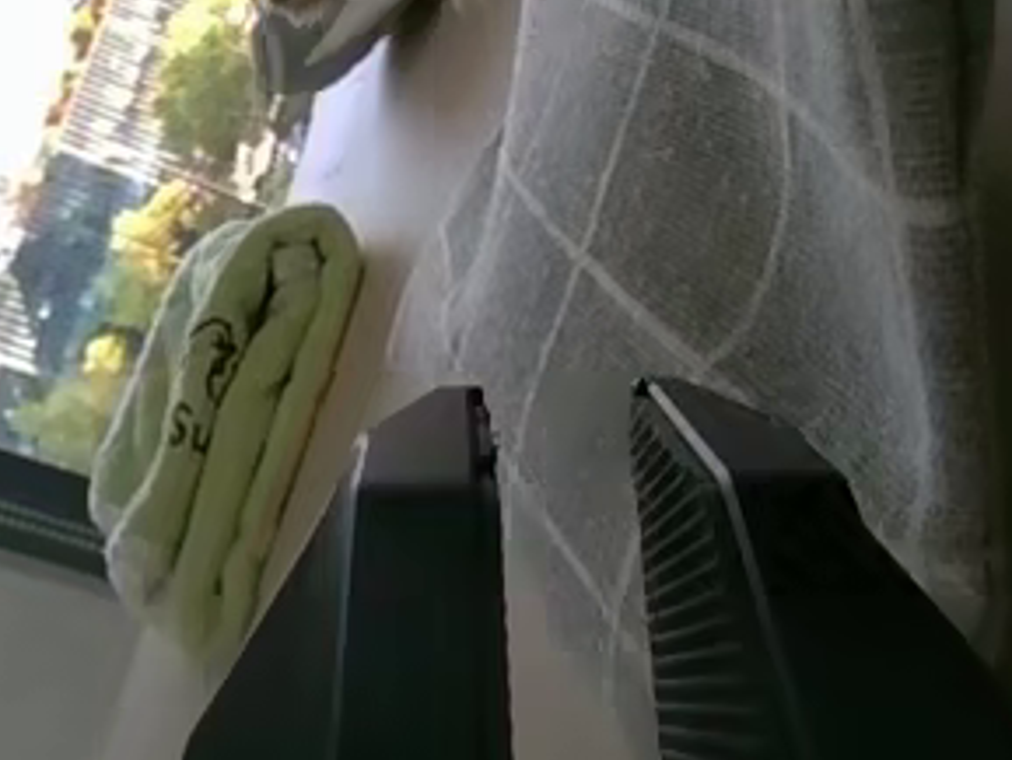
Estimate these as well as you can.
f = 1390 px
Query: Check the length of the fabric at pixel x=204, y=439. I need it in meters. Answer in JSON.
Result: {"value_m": 0.135}
